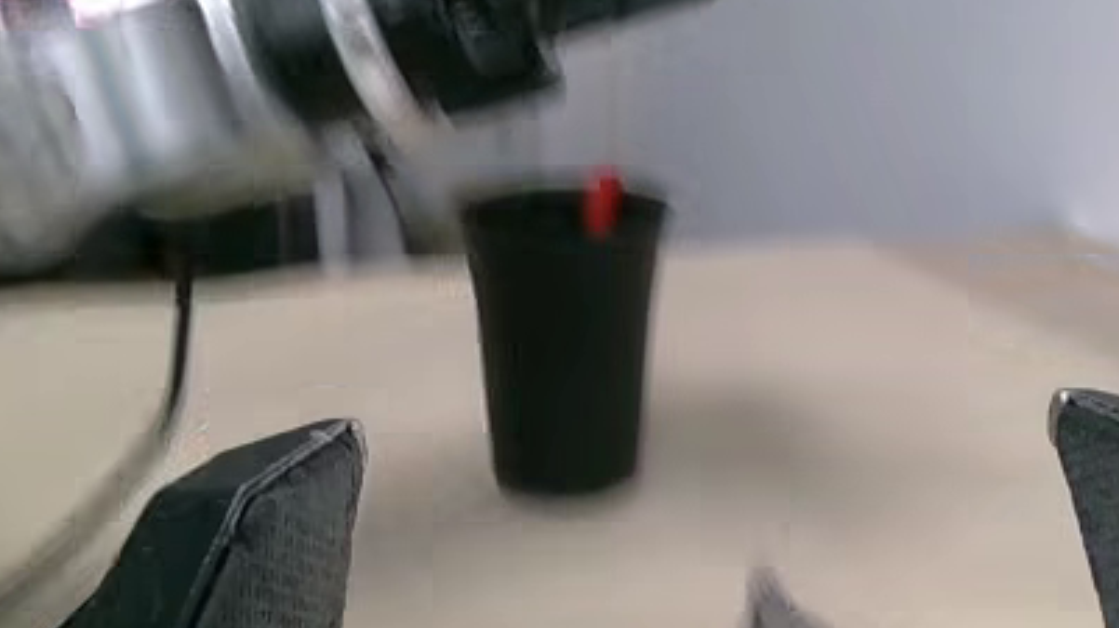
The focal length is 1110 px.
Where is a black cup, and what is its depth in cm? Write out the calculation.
Position in the image: (565, 450)
Edge pixels: (482, 334), (646, 348)
Span in pixels = √((646 − 482)² + (348 − 334)²) = 165 px
True span ≈ 6.1 cm
Depth = focal length × true span ÷ span in pixels = 1110 × 6.1 ÷ 165 = 41.0 cm
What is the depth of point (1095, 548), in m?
0.096
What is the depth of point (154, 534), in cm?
7.1
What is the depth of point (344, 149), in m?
0.305
